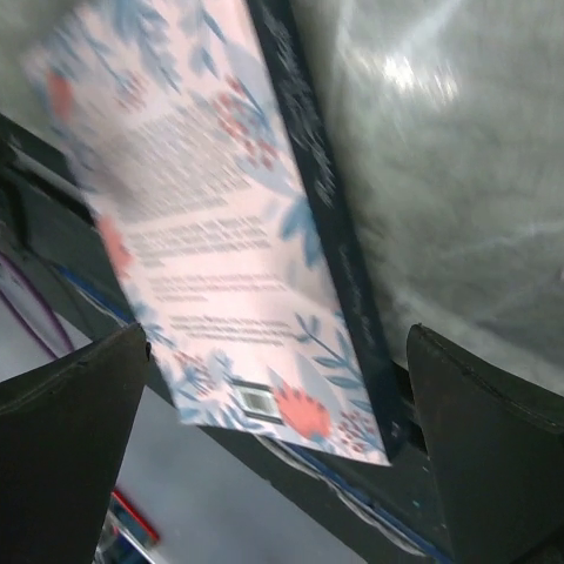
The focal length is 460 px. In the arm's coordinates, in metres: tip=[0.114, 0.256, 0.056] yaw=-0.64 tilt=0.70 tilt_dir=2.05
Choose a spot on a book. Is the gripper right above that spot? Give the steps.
Book: at (180, 102)
Where the gripper would land: (319, 300)
Gap right in the image ≈ -0.058 m
Gap up in the image ≈ 0.061 m
Image right, in the arm's axes = (cos(yaw), sin(yaw)) = (cos(-0.64), sin(-0.64)) = (0.802, -0.597)
Image up, in the arm's axes = (-sin(yaw), cos(yaw)) = (0.597, 0.802)
Move = gap right × image right + gap up × image up = -0.058 × (0.802, -0.597) + 0.061 × (0.597, 0.802) = (-0.010, 0.084) m
New position = tip + move = (0.114, 0.256) + (-0.010, 0.084) = (0.104, 0.340) m
Length of the move = √((-0.010)² + 0.084²) = 0.085 m
Lined up (within 0.02 m)? 0.085 ≥ 0.02, so no
